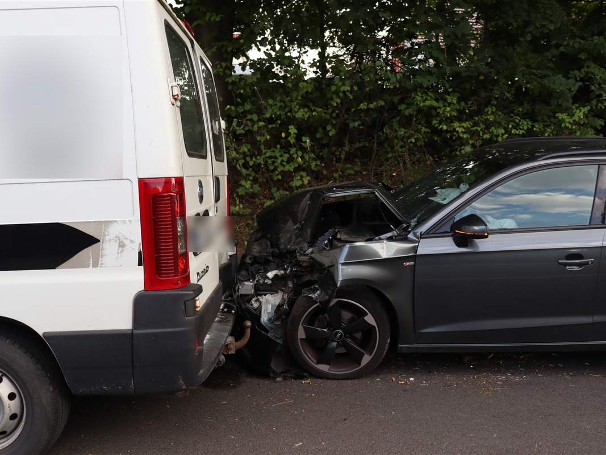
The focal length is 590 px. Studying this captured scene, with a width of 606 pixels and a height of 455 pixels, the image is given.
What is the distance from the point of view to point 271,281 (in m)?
4.43

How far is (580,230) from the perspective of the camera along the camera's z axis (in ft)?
13.9

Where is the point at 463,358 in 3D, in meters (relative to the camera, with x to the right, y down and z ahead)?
(1.31, 1.07, 4.84)

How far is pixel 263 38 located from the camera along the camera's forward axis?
26.8ft

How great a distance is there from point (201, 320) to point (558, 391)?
2652 millimetres

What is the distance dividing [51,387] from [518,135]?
7.73 meters

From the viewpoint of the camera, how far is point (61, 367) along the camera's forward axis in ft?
9.65

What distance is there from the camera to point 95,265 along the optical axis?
9.47ft

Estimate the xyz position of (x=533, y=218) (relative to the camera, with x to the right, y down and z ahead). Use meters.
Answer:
(1.67, -0.06, 4.28)

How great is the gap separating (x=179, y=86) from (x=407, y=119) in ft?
20.4

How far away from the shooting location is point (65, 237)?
2.85 m

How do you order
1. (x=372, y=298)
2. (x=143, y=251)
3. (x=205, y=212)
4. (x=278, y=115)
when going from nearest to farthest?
(x=143, y=251) < (x=205, y=212) < (x=372, y=298) < (x=278, y=115)

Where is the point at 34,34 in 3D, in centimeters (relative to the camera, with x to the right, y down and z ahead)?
(-127, -91, 282)

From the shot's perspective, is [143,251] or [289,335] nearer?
[143,251]

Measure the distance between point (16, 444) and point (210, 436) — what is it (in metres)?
1.04

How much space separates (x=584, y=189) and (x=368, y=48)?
15.8 ft

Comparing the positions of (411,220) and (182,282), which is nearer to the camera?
(182,282)

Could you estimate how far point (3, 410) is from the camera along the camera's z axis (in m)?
3.04

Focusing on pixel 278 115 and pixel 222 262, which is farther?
pixel 278 115

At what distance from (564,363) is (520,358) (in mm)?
331

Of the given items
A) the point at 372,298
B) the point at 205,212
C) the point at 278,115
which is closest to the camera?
the point at 205,212

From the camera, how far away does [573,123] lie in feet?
28.5

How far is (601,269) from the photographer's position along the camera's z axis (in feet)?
13.7
